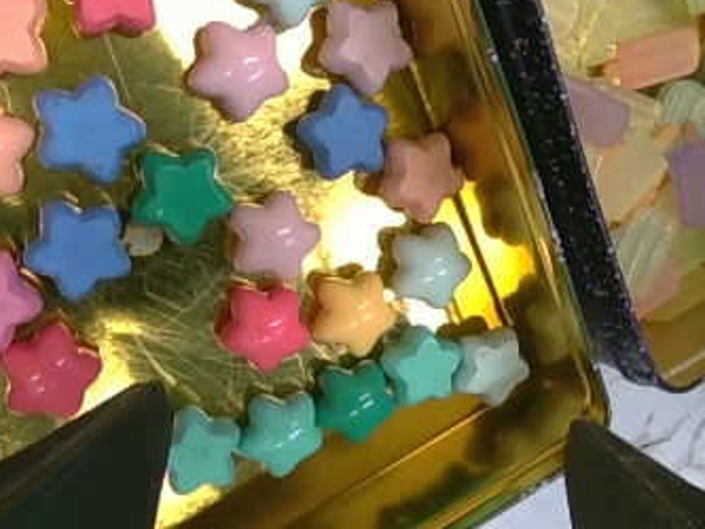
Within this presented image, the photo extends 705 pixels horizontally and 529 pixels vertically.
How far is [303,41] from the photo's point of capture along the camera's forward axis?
0.709 feet

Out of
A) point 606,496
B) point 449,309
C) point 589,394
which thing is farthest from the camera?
point 449,309

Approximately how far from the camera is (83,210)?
0.199m

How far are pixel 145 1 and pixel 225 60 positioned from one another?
2.2cm

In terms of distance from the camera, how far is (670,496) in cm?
9.8

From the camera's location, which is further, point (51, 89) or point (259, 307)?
point (259, 307)

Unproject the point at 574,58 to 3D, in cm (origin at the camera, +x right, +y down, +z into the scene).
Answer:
(6.4, -5.9, 24.1)

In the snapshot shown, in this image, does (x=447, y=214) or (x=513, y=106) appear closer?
(x=513, y=106)

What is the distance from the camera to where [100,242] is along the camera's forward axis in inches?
7.77

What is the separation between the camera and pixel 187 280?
218 millimetres

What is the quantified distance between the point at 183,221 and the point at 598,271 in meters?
0.100

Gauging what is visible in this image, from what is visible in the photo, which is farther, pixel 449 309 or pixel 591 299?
pixel 449 309

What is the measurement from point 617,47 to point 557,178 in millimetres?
75

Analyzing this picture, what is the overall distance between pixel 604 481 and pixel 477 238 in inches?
5.09

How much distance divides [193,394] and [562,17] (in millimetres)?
147

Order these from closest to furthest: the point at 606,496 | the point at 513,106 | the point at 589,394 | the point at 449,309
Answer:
the point at 606,496
the point at 513,106
the point at 589,394
the point at 449,309

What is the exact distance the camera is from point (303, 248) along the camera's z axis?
0.217 metres

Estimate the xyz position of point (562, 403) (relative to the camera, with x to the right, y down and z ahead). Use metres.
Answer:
(0.059, 0.039, 0.230)

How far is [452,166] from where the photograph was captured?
0.739 ft

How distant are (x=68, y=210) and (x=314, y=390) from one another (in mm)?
83

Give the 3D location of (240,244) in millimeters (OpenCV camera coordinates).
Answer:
(-28, -5, 214)

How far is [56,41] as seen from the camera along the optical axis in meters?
0.199

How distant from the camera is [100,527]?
0.119 m
